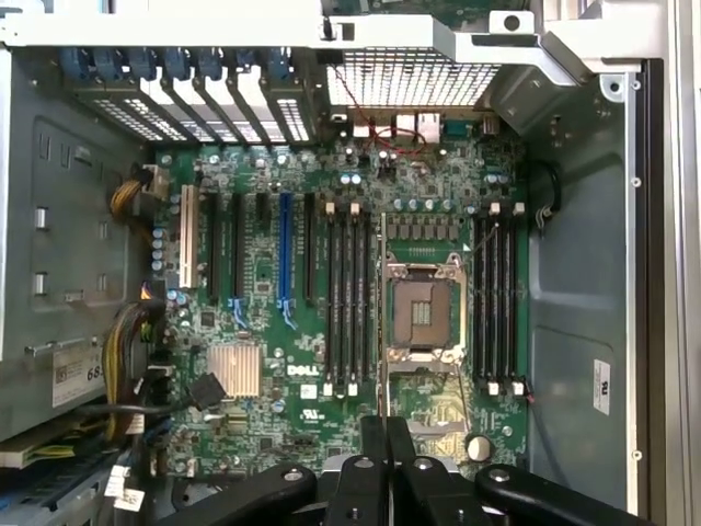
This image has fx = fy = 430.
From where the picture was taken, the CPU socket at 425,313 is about 14.5 inches away.
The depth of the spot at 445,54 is 9.0 inches.
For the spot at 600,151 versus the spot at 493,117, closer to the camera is the spot at 600,151.
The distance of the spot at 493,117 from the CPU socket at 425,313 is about 6.7 inches.
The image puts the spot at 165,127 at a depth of 13.1 inches.
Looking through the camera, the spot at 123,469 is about 12.3 inches away.
